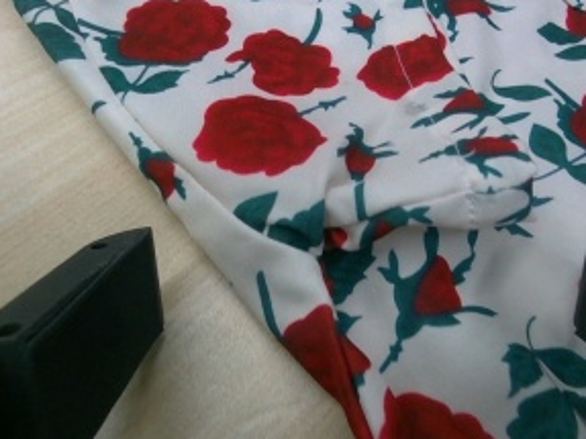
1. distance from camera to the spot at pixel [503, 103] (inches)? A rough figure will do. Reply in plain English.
5 inches, roughly.
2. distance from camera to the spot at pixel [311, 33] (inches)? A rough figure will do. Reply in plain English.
6 inches, roughly.
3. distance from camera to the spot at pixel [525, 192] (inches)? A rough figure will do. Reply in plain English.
3 inches, roughly.
